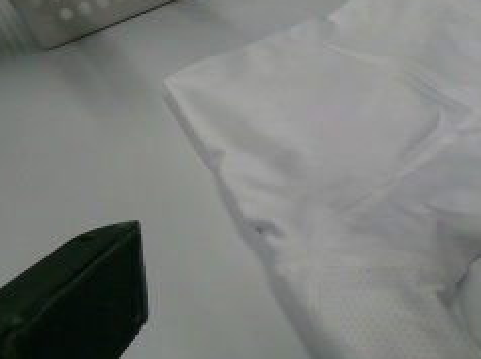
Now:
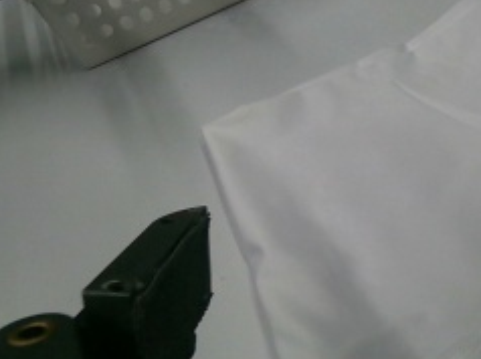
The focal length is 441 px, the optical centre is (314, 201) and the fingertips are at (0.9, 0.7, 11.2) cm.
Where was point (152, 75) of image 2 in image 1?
[109, 53]
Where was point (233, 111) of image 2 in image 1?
[189, 66]
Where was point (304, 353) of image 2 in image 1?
[263, 206]
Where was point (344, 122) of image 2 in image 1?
[282, 68]
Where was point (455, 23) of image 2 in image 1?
[364, 0]
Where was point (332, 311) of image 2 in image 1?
[283, 181]
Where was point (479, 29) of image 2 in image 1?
[383, 2]
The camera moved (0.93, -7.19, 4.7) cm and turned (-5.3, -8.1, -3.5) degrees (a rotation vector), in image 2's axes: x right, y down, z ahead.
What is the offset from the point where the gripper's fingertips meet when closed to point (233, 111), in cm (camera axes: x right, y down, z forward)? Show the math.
Same point in image 1: (189, 66)
Lens distortion: small
Corrected for the turn = (189, 66) rotated by (5.3, 8.1, 3.5) degrees = (261, 19)
Parallax in y = 19 - 111 = -92 px
Pixels from centre = 19 - 201 = -182 px
Depth = (focal length * move down - pixels from centre * move ahead) / parallax = (441 * (-7.19) - (-182) * 4.7) / (-92) = (-3170.79 - (-855.4)) / (-92) = -2315.39 / (-92) = 25.2 cm
Right of the camera = (x - centre x) * depth / focal length = (233 - 314) * 25.2 / 441 = -4.6 cm
Down from the camera = (y - centre y) * depth / focal length = (111 - 201) * 25.2 / 441 = -5.1 cm
Offset = (right, down, depth) - fingertips = (-4.6, -5.1, 25.2) - (0.9, 0.7, 11.2) = (-5.5, -5.8, 14.0) cm
Would closing now pinch that exact spot? no
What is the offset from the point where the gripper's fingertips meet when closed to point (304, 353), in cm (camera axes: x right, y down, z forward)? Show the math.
Same point in image 1: (263, 206)
Lens distortion: small
Corrected for the turn = (263, 206) rotated by (5.3, 8.1, 3.5) degrees = (327, 164)
Parallax in y = 164 - 353 = -189 px
Pixels from centre = 164 - 201 = -37 px
Depth = (focal length * move down - pixels from centre * move ahead) / parallax = (441 * (-7.19) - (-37) * 4.7) / (-189) = (-3170.79 - (-173.9)) / (-189) = -2996.89 / (-189) = 15.9 cm
Right of the camera = (x - centre x) * depth / focal length = (304 - 314) * 15.9 / 441 = -0.4 cm
Down from the camera = (y - centre y) * depth / focal length = (353 - 201) * 15.9 / 441 = 5.5 cm
Offset = (right, down, depth) - fingertips = (-0.4, 5.5, 15.9) - (0.9, 0.7, 11.2) = (-1.3, 4.8, 4.7) cm
Would closing now pinch that exact spot? no
